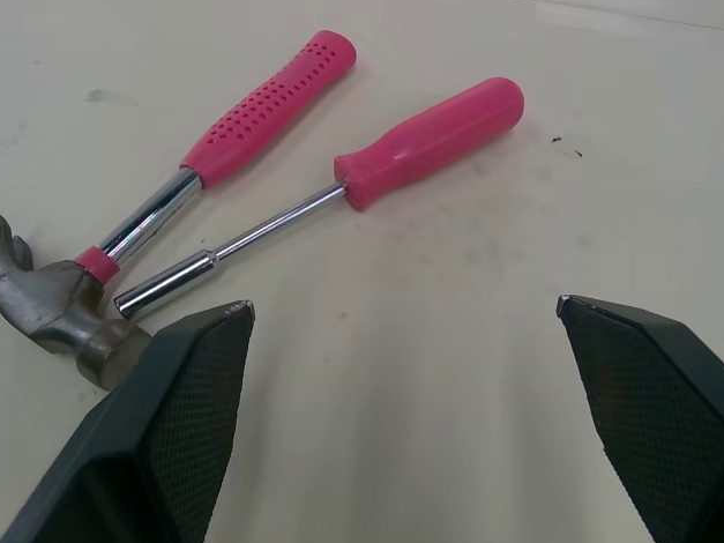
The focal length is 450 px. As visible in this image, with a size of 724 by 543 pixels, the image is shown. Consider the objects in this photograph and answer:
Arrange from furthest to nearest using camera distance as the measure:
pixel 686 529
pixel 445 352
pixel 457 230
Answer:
1. pixel 457 230
2. pixel 445 352
3. pixel 686 529

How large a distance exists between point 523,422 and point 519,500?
2.0cm

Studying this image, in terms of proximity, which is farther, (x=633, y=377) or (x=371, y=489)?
(x=371, y=489)

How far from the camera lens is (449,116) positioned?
0.17 m

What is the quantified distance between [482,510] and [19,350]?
138 mm

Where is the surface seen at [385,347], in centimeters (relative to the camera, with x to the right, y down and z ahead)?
(0.7, 2.3, 13.9)

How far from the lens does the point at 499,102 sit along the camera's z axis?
0.594 ft

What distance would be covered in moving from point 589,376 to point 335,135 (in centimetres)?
13.6

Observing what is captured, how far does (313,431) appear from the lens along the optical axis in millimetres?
124

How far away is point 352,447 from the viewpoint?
0.12 metres

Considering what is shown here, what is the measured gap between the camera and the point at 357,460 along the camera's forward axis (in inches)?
4.73

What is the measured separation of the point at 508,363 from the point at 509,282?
0.099 feet

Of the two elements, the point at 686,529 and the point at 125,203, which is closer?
the point at 686,529

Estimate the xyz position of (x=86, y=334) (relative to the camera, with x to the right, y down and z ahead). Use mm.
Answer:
(-77, 18, 126)

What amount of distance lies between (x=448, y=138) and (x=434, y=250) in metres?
0.05

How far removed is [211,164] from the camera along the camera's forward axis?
0.17m

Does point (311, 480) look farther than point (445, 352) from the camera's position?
No

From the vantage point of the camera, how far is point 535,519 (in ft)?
0.35

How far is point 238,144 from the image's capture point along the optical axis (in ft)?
0.57

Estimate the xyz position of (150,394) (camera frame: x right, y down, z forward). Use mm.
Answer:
(-29, 17, 61)

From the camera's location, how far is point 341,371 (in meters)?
0.13

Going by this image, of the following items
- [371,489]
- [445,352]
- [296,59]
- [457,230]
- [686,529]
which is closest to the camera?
[686,529]
